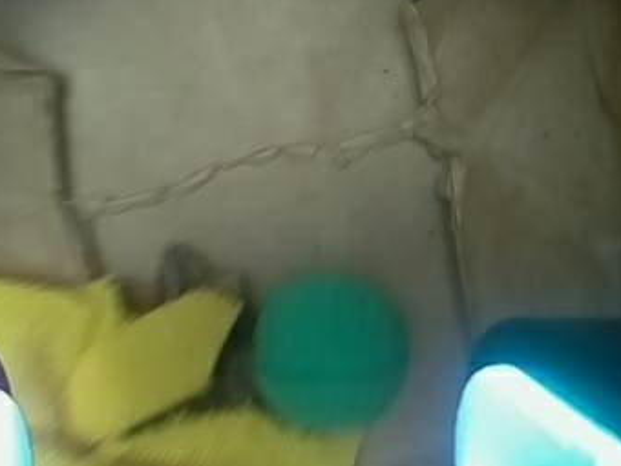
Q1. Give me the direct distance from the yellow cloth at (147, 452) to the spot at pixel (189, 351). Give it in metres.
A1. 0.026 metres

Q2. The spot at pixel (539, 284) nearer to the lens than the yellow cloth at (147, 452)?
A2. no

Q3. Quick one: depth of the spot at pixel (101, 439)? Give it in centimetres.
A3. 14.3 centimetres

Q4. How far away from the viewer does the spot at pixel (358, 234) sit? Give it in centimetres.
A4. 17.4 centimetres

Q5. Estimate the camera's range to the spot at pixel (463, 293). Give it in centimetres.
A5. 18.1 centimetres

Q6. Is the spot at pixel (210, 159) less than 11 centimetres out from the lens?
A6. no

